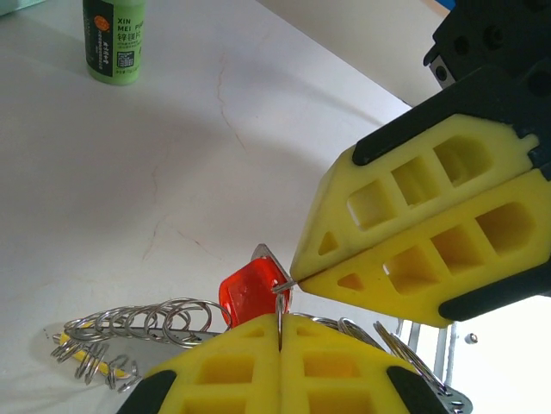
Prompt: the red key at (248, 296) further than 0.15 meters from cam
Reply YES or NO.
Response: NO.

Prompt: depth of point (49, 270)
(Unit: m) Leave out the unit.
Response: 0.227

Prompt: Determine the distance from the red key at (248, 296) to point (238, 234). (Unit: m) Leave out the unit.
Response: 0.186

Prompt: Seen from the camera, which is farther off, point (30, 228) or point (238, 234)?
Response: point (238, 234)

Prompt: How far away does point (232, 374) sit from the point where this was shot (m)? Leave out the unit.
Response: 0.073

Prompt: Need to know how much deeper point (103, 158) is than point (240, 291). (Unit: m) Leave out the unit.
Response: 0.173

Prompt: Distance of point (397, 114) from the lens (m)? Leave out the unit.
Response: 0.536

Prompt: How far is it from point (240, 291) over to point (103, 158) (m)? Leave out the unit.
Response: 0.231

